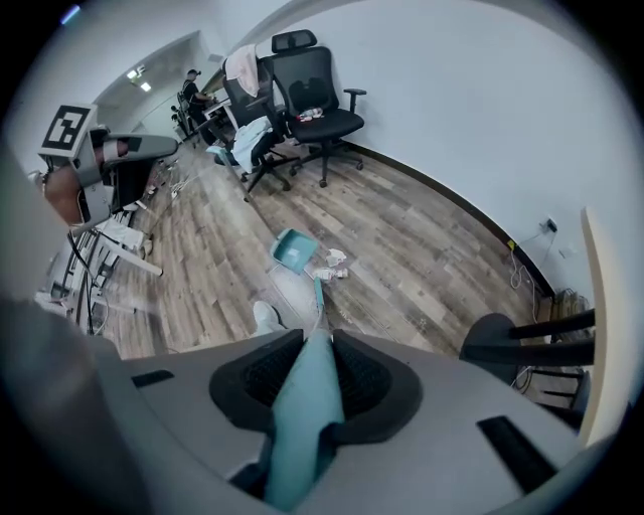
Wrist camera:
[request] From the point at x=365, y=171, how far is the point at x=195, y=229? I need it in cm. Reply in plain English.
[reply] About 179.8 cm apart.
[request] I'd like the distance from the camera to the trash @ x=337, y=258. I need it in cm. Reply in plain English. Write 'can't see it' for anything that's not in the picture.
[reply] Around 92.3 cm.
[request] Of the two, the dustpan and the point at x=228, y=200, which is closest to the camera? Reply in plain English. Write 'can't see it' for anything that's not in the picture.
[reply] The dustpan is in front.
[request] I'd like to know the distance between the point at x=400, y=280 and the point at x=425, y=328. I need it in cm. Reply in plain English.
[reply] About 29.6 cm, straight-line.
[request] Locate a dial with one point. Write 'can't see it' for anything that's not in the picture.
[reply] can't see it
